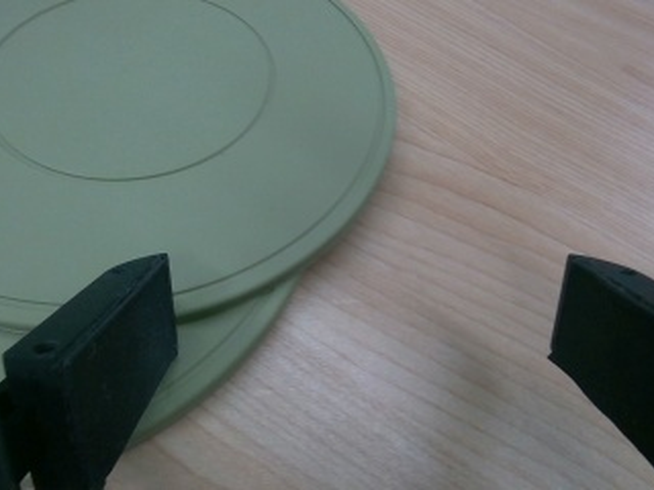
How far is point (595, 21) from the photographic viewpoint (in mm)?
203

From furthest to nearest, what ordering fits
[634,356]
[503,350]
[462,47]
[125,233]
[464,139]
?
[462,47], [464,139], [503,350], [125,233], [634,356]

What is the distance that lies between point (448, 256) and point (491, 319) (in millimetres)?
22

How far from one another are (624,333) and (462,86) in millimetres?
124

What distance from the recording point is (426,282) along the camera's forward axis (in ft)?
0.422

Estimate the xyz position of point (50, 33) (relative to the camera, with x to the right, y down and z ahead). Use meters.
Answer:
(-0.081, -0.062, 0.129)

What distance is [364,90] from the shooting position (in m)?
0.137

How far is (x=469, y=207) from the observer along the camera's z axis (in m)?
0.143

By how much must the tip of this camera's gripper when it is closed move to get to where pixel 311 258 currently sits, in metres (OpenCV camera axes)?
(-0.013, -0.003, 0.007)

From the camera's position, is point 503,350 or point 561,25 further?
point 561,25

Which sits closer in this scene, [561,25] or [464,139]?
[464,139]

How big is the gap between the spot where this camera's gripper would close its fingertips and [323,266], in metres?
0.018

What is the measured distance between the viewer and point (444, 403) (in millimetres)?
113

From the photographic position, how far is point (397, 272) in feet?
0.423

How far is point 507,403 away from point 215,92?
11.6 centimetres

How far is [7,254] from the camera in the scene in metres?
0.092

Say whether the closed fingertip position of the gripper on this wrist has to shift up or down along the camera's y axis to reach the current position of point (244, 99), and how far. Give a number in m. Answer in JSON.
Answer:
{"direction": "up", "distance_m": 0.048}

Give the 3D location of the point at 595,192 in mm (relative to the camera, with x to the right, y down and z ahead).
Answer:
(93, -18, 152)

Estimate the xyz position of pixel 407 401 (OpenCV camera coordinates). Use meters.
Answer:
(0.020, 0.040, 0.112)

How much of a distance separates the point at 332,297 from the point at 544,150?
0.098 meters

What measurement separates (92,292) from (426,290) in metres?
0.087

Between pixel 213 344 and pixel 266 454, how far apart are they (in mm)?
28

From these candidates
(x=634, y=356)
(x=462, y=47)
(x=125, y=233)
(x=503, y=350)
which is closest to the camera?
(x=634, y=356)

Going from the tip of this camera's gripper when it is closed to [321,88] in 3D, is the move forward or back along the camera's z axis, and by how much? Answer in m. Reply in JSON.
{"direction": "forward", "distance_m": 0.023}

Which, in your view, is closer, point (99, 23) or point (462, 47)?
point (99, 23)

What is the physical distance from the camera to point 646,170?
160 mm

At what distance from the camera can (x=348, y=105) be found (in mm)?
134
